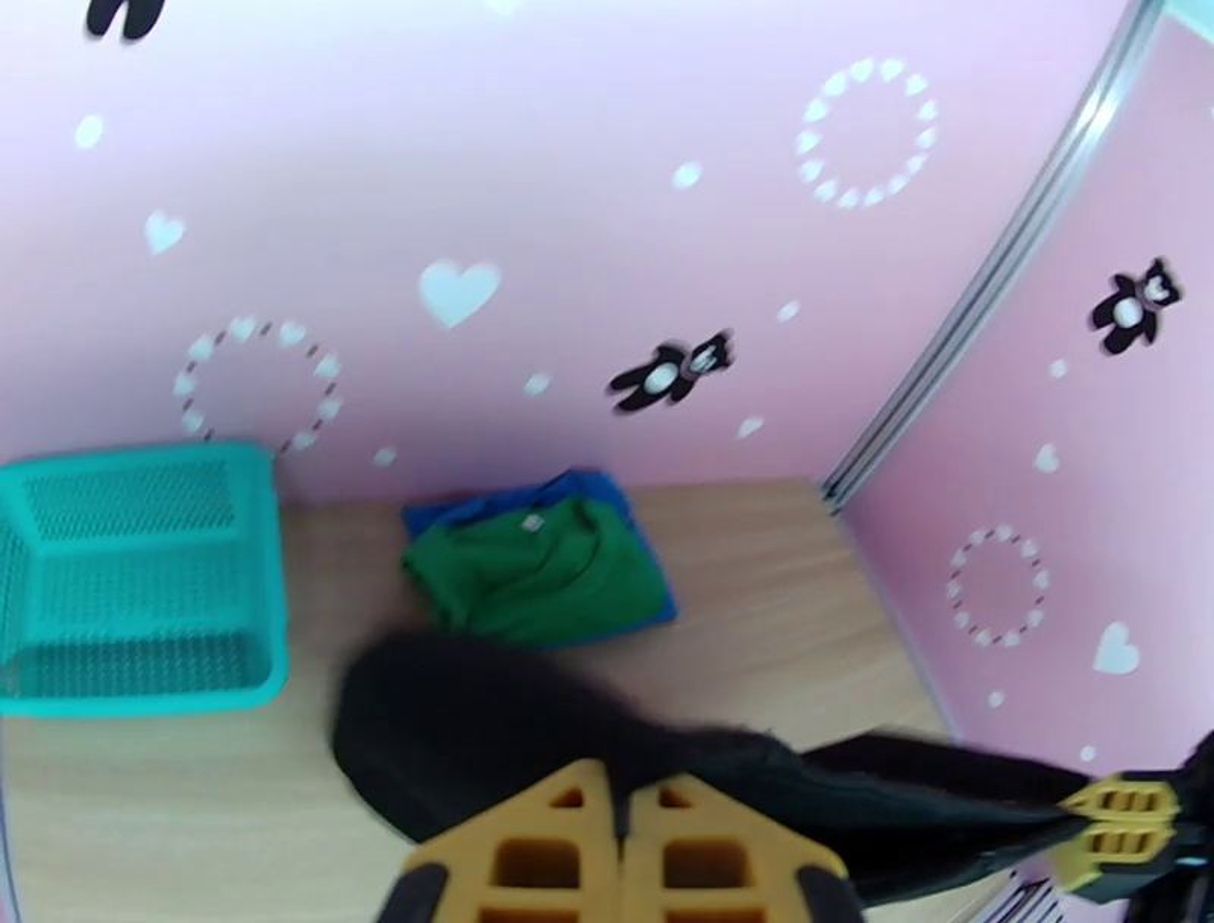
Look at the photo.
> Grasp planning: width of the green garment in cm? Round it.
14
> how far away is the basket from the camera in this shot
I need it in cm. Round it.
51
